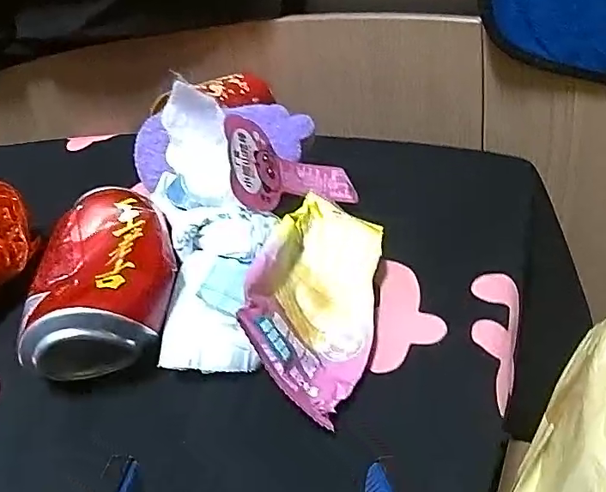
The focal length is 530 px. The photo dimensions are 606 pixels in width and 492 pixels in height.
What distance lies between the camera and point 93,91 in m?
0.485

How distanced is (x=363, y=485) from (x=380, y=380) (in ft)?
0.163

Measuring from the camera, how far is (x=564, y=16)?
0.948ft

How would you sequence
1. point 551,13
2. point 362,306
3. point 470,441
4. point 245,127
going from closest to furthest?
point 470,441 → point 362,306 → point 245,127 → point 551,13

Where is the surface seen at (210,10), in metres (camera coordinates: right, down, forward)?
(-0.067, -0.186, 0.381)

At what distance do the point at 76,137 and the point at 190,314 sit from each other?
1.241ft

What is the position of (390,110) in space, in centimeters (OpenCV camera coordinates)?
(6.7, -10.4, 38.8)

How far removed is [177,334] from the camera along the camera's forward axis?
0.221m

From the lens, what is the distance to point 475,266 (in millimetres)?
264

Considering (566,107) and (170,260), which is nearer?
(170,260)

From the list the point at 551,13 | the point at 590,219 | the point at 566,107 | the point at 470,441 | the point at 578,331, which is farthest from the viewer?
the point at 578,331

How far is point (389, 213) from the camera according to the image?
311mm

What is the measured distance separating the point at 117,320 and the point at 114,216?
69mm

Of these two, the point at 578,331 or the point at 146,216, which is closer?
the point at 146,216

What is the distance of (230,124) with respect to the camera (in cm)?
25.8

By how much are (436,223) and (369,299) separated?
8.5 centimetres

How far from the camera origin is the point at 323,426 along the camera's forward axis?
194 millimetres

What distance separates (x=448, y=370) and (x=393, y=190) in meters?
0.146

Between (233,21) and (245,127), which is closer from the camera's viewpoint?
(245,127)

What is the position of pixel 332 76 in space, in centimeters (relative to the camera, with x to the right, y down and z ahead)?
(2.4, -13.0, 39.1)

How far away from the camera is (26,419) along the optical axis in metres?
0.222

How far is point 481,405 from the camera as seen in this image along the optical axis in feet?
0.651

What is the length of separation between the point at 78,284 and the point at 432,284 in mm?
167
